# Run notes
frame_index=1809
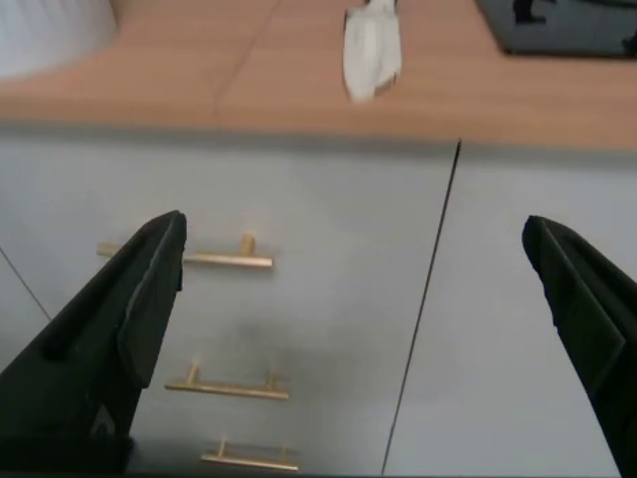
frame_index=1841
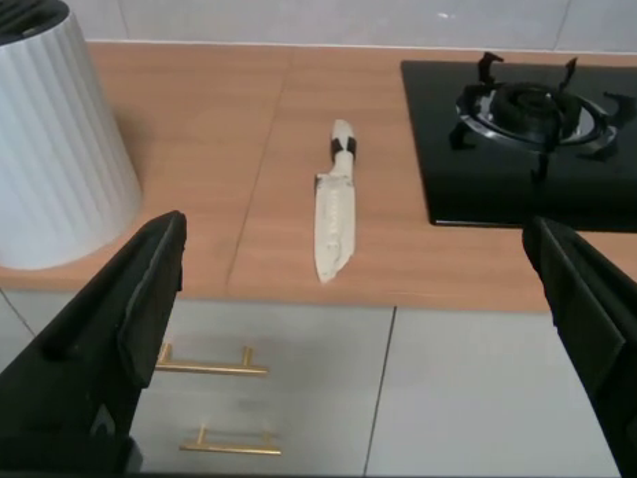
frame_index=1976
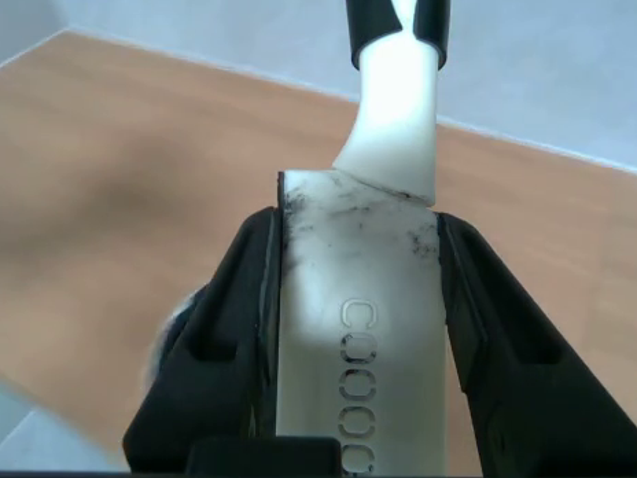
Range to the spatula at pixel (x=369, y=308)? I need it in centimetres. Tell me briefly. Maybe 12.0cm.
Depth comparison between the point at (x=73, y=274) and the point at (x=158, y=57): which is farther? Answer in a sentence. The point at (x=158, y=57) is further away.
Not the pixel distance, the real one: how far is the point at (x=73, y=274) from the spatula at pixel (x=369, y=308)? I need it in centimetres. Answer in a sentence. They're about 57.0cm apart.
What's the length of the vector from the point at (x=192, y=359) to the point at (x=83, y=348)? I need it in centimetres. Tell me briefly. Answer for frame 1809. Around 51.7cm.
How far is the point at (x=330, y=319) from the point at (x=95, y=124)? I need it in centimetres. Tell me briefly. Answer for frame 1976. Straight line: 84.0cm.
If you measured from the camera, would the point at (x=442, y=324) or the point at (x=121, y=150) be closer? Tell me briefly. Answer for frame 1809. the point at (x=121, y=150)
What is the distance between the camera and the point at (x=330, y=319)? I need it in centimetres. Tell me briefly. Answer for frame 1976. Around 11.9cm.
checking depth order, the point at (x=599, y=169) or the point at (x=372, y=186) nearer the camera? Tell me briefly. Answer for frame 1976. The point at (x=372, y=186), it seems.
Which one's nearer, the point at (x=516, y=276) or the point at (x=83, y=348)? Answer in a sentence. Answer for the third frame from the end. The point at (x=83, y=348) is closest.
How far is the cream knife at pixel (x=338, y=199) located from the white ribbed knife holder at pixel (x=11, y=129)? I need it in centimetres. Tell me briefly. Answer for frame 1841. Just about 29.7cm.
